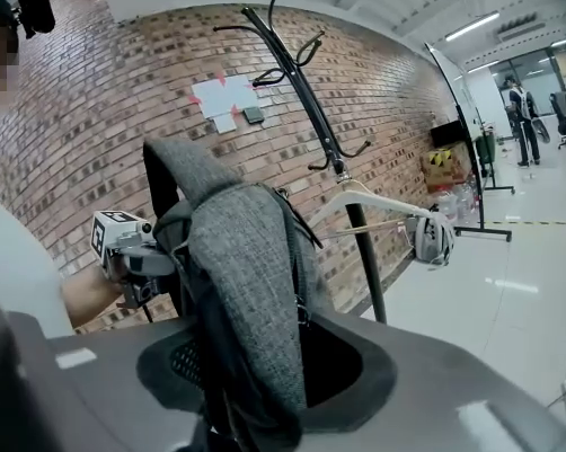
- the spot at pixel 419,149 camera distance: 141.8 centimeters
- measured depth of the spot at pixel 397,275: 127.3 centimeters
- the spot at pixel 336,200 distance from lens: 49.7 centimeters
- the spot at pixel 254,141 vs the spot at pixel 404,289 farther: The spot at pixel 404,289
- the spot at pixel 400,164 observed depth: 125.9 centimeters
- the spot at pixel 363,139 depth value: 107.1 centimeters
